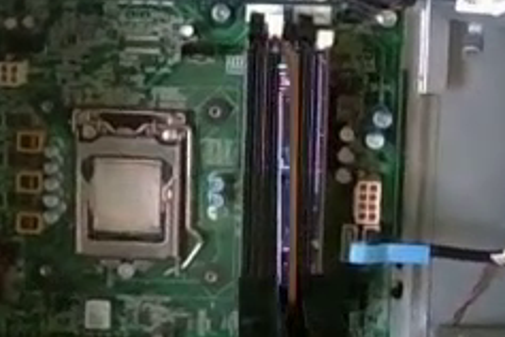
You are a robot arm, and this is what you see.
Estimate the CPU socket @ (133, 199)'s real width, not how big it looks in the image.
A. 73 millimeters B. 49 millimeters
B
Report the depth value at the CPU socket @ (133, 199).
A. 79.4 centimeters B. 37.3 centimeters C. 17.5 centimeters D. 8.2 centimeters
B
